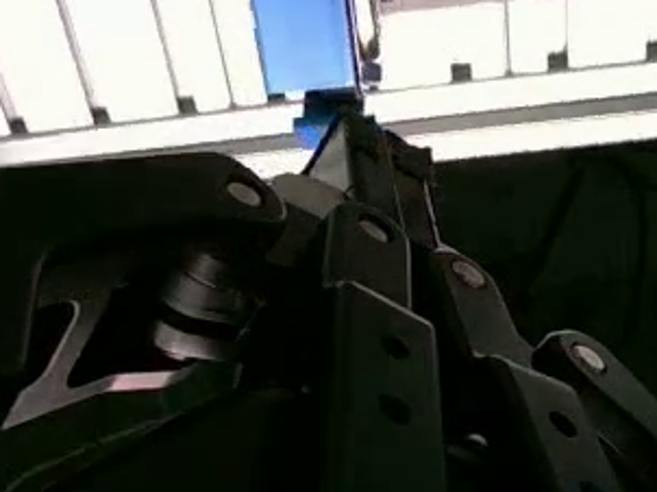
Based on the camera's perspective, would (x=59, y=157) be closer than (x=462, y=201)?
Yes

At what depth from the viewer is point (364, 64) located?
0.678 ft

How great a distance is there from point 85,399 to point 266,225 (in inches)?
1.22

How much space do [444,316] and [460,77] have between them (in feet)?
0.87

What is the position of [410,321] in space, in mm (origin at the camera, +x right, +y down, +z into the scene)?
(10, 9, 102)

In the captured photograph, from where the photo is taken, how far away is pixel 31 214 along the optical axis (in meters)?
0.09

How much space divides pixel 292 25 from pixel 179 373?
0.350ft

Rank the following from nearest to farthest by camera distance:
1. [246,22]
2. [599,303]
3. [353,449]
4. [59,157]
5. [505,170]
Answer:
[353,449], [246,22], [59,157], [505,170], [599,303]

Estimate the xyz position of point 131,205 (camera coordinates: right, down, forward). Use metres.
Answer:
(-0.023, -0.005, 0.099)

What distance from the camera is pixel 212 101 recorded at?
1.228 feet

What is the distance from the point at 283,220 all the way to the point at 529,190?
4.122ft

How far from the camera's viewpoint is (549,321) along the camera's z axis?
1.45 metres

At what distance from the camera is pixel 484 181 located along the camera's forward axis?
4.332ft

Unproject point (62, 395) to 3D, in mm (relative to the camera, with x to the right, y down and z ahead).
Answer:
(-30, 17, 96)

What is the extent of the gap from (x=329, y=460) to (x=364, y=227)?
5.3 centimetres

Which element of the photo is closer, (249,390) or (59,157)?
(249,390)

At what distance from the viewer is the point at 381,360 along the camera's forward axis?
91mm

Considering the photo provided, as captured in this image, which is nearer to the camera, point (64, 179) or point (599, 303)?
point (64, 179)

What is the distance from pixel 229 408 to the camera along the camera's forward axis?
86mm

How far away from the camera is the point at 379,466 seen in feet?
0.25

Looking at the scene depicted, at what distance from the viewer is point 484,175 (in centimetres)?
131.6

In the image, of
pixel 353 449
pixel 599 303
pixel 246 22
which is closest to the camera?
pixel 353 449
